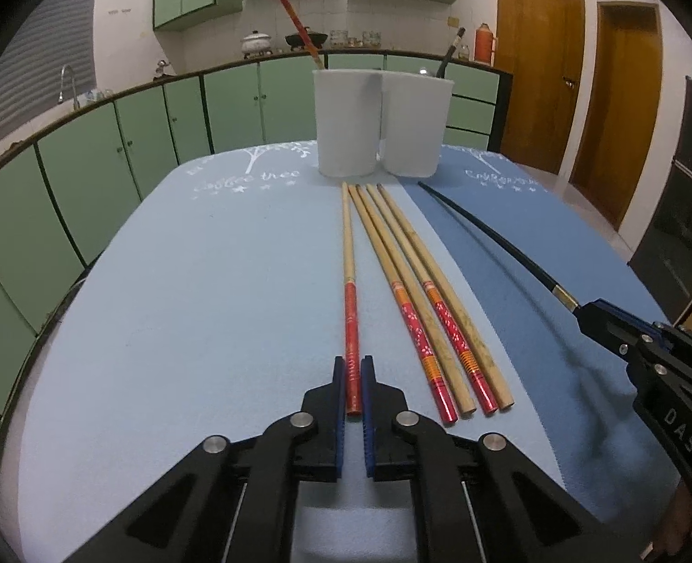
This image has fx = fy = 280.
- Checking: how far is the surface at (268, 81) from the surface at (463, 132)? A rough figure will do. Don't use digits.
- One hundred thirty-five centimetres.
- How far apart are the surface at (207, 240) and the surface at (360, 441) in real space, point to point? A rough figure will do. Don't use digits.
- Nineteen centimetres.
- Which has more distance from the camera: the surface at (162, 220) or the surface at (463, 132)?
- The surface at (463, 132).
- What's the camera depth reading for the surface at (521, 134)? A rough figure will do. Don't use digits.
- One hundred ninety-one centimetres.
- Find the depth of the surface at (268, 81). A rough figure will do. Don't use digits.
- One hundred fifty-one centimetres.
